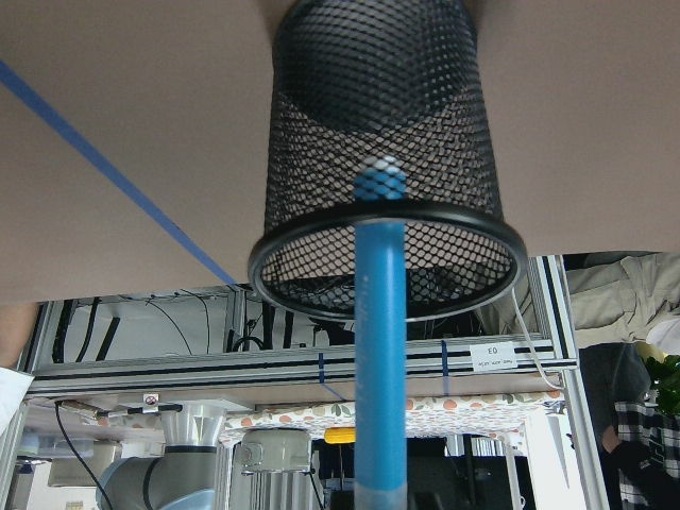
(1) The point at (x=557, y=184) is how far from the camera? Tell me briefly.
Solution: Estimated at 290 mm.
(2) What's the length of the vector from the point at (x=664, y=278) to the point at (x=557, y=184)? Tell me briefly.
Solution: It's about 1271 mm.
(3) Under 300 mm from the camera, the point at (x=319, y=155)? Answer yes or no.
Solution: yes
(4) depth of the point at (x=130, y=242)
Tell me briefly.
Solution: Looks like 354 mm.
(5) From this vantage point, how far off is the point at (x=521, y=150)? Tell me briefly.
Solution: Somewhere near 260 mm.
